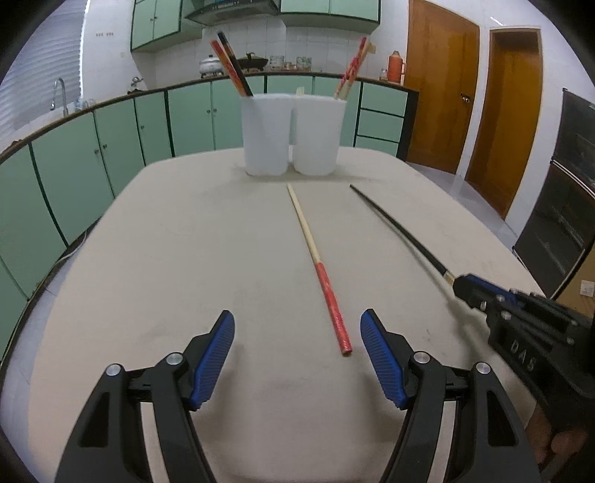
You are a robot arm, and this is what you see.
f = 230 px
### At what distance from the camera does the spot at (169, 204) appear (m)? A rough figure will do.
0.27 meters

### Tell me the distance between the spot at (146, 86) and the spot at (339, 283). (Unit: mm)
2854 millimeters

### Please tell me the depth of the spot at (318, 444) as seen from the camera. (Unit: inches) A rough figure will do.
4 inches

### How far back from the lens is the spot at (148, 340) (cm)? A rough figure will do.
13 centimeters

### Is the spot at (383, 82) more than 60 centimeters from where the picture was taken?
Yep

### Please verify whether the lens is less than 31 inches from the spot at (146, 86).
Nope

